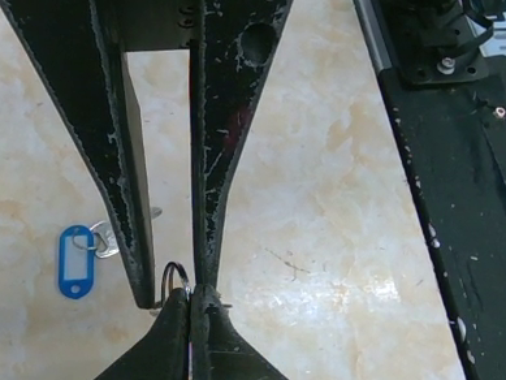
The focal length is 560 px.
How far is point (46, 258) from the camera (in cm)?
36.0
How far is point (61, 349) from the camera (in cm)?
33.4
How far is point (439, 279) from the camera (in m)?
0.367
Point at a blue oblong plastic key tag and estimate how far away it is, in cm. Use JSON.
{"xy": [76, 242], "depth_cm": 36.3}
